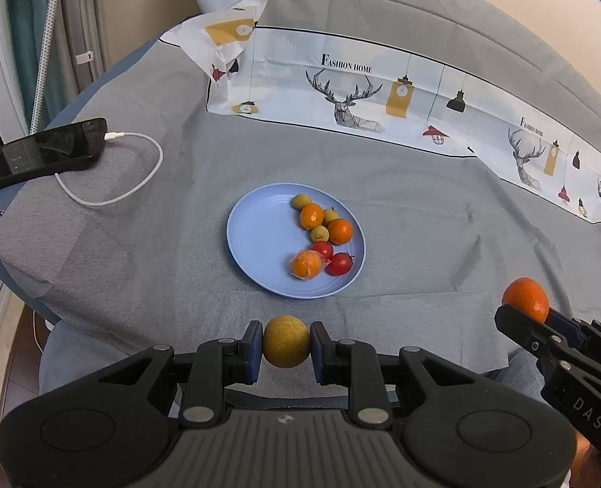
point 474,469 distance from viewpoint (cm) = 3.7
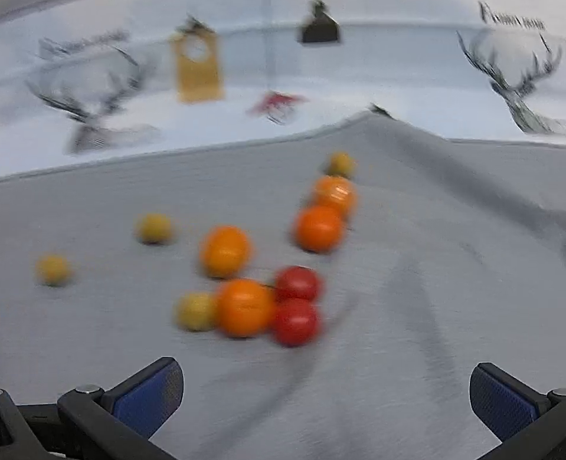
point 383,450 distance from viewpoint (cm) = 20.6
